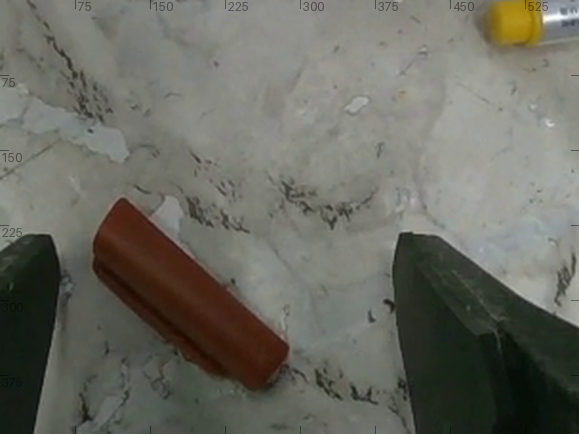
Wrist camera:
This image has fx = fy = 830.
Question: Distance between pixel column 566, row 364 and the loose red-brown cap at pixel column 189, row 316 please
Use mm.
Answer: About 80 mm, straight-line.

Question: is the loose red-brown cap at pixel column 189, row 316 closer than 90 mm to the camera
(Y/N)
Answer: N.

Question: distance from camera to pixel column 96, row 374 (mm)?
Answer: Maybe 159 mm.

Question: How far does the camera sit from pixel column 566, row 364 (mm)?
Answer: About 88 mm.

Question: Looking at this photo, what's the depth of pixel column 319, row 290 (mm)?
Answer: It's roughly 161 mm from the lens.

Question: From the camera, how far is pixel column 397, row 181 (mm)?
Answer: Roughly 163 mm.

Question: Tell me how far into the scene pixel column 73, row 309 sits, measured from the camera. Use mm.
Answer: It's roughly 160 mm from the lens.

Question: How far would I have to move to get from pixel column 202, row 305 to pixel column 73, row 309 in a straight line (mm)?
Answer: That's roughly 27 mm.

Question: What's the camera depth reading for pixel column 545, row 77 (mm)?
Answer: Depth: 165 mm.

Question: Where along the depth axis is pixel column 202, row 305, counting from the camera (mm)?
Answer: 153 mm.

